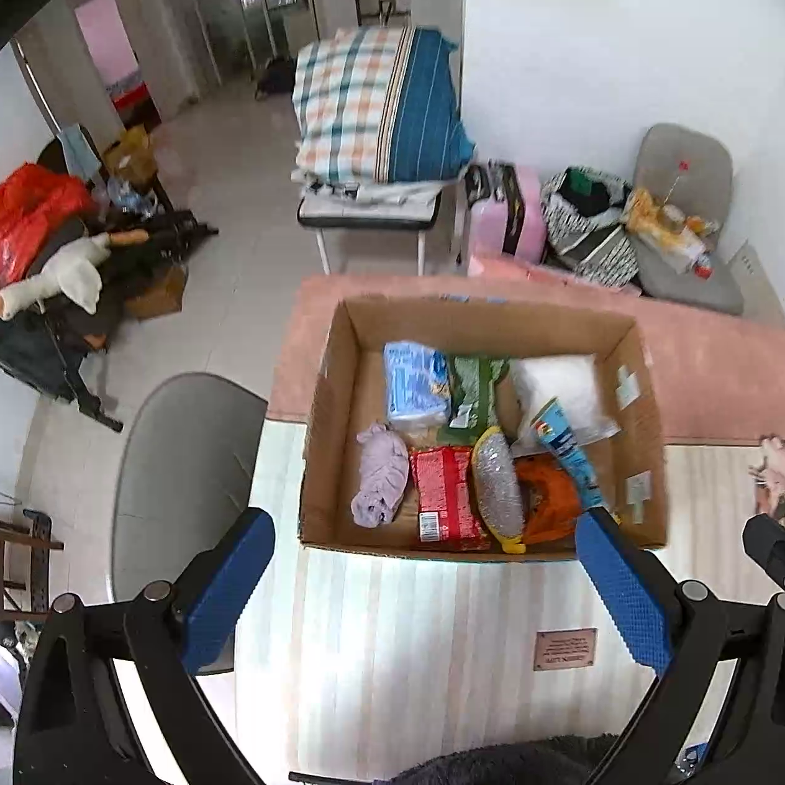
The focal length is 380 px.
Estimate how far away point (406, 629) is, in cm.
36.5
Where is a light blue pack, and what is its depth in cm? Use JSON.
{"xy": [415, 385], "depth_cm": 42.8}
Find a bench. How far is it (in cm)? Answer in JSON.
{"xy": [421, 649], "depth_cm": 35.6}
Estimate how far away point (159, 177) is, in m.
2.000
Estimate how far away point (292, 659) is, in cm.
34.7
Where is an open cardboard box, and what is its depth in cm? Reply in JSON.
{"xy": [334, 413], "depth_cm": 39.9}
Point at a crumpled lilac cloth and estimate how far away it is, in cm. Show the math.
Pixel: (381, 484)
Opposite edges: (375, 527), (386, 426)
Size in pixels = sqrt((386 - 375)^2 + (527 - 426)^2) = 102 px
True size ≈ 10.8 cm
Distance from the camera = focal length * true size / size in pixels = 380 * 10.8 / 102 = 40.2 cm
